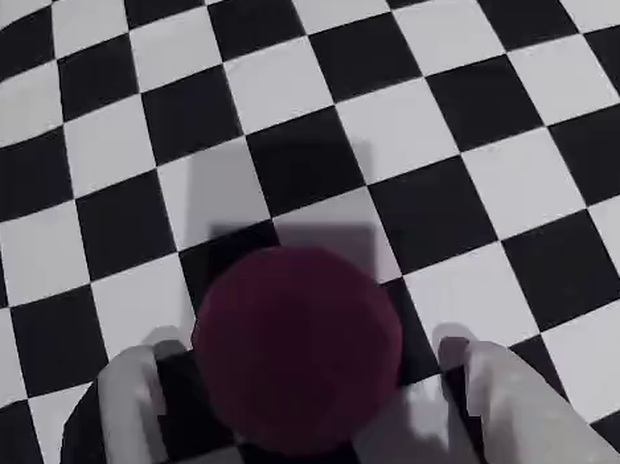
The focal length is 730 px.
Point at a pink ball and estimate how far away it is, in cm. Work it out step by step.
Location: (298, 335)
Endpoints: (222, 275), (368, 421)
Span in pixels = √((368 - 222)² + (421 - 275)²) = 206 px
Actual span ≈ 3.2 cm
Distance = focal length × actual span / span in pixels = 730 × 3.2 / 206 = 11.3 cm
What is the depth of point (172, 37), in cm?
16.2
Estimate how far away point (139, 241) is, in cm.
14.2
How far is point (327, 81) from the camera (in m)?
0.157
